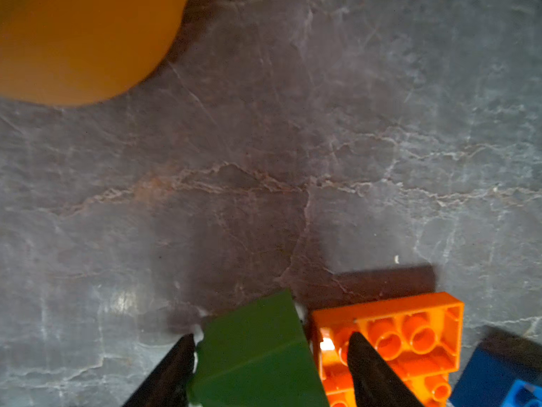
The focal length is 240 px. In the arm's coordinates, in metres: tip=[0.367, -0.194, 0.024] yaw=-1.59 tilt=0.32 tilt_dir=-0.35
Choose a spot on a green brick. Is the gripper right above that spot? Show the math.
Green brick: pixel (256, 382)
Going straight down, the gripper lands at: (269, 348)
Offset right in the picture ≈ -0.006 m
Offset up in the picture ≈ 0.002 m
Picture right, in the arm's axes = (cos(yaw), sin(yaw)) = (cos(-1.59), sin(-1.59)) = (-0.019, -1.000)
Picture up, in the arm's axes = (-sin(yaw), cos(yaw)) = (1.000, -0.019)
Move = offset right × picture right + offset up × picture up = -0.006 × (-0.019, -1.000) + 0.002 × (1.000, -0.019) = (0.002, 0.006) m
New position = tip + move = (0.367, -0.194) + (0.002, 0.006) = (0.369, -0.188) m
Distance to move = √(0.002² + 0.006²) = 0.006 m
Lined up (within 0.02 m)? 0.006 < 0.02, so yes
